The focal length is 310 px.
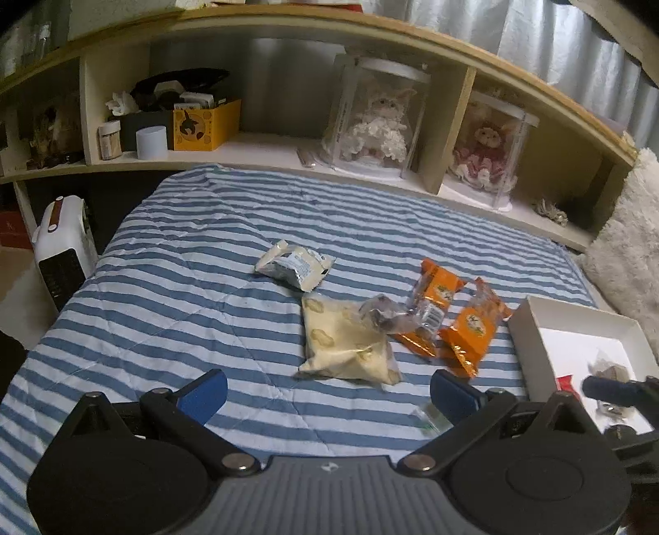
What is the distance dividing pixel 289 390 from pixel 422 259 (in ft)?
0.80

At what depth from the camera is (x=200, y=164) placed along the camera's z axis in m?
0.48

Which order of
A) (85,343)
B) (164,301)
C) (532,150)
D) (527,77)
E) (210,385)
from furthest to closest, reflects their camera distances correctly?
(532,150)
(527,77)
(164,301)
(85,343)
(210,385)

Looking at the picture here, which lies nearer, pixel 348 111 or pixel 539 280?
pixel 539 280

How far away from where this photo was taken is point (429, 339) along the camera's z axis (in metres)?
0.28

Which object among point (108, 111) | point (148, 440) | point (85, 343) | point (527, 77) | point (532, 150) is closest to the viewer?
point (148, 440)

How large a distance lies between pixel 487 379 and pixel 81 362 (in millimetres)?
381

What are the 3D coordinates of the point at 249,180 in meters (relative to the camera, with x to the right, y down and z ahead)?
(-0.123, -0.186, 0.441)

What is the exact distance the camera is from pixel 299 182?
46.0 centimetres

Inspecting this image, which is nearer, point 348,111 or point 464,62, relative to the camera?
point 464,62

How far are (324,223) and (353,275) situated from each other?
3.85 inches

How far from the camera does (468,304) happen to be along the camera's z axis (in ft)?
1.03

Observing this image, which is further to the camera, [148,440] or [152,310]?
[152,310]

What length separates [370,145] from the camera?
489mm

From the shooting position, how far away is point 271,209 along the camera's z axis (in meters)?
0.39

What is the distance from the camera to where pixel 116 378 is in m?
0.19

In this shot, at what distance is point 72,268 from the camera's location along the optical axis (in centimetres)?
36.0

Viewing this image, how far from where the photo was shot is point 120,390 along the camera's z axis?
18.5cm

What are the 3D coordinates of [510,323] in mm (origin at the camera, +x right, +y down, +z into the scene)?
(228, 29, 337)

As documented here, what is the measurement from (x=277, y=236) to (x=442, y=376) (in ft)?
0.90

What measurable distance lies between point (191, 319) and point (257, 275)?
8.2 cm

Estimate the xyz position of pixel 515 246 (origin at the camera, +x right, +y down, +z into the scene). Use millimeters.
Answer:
(334, -96, 470)

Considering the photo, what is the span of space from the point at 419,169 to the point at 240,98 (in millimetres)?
485
